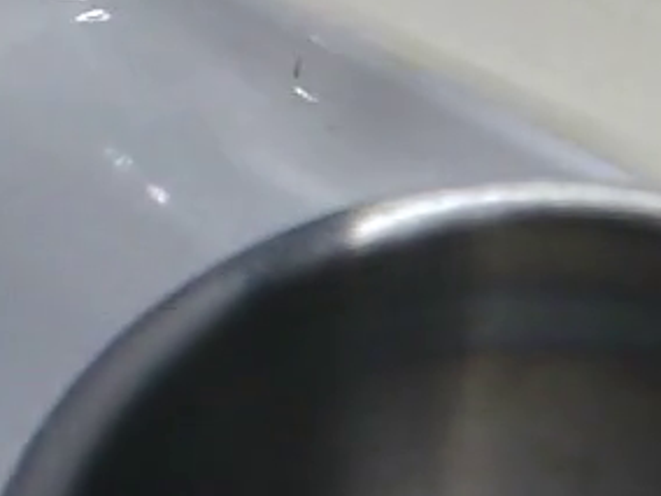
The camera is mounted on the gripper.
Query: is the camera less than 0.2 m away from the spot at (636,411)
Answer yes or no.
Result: Yes.
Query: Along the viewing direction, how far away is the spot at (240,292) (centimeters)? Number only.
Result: 9.2
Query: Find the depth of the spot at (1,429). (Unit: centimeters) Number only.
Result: 18.6
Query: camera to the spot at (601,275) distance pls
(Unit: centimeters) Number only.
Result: 9.7
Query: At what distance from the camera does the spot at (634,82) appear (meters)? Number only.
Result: 0.256
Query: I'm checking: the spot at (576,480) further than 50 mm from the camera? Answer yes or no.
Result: Yes.
